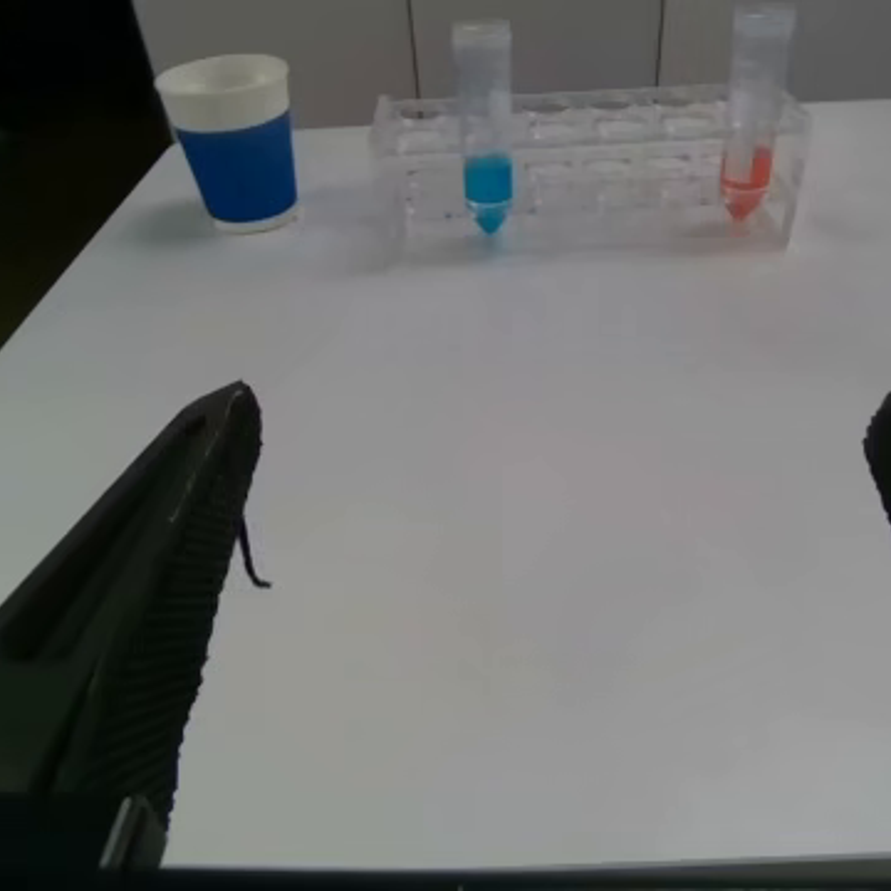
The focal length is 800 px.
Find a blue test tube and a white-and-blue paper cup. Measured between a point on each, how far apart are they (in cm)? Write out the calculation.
Blue test tube: pixel (483, 38), depth ≈ 41.3 cm
White-and-blue paper cup: pixel (223, 90), depth ≈ 44.9 cm
Offset in the image plane ≈ 14.7 cm
Depth offset = 44.9 - 41.3 = 3.6 cm
Total distance = sqrt(offset in the image plane^2 + depth offset^2) = sqrt(14.7^2 + 3.6^2) = 15.1 cm
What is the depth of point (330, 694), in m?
0.26
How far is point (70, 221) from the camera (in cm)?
232.6
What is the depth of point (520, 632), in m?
0.27
